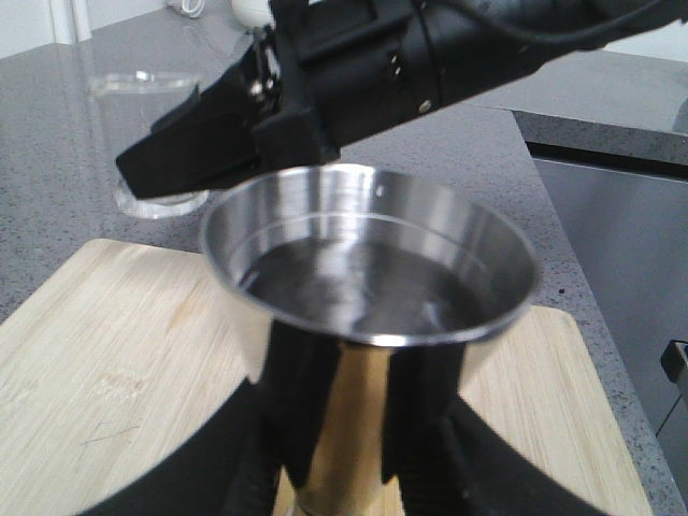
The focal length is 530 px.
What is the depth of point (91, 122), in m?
0.510
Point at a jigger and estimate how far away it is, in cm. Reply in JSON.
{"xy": [361, 274], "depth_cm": 9.7}
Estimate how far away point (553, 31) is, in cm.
22.1
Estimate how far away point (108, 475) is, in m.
0.189
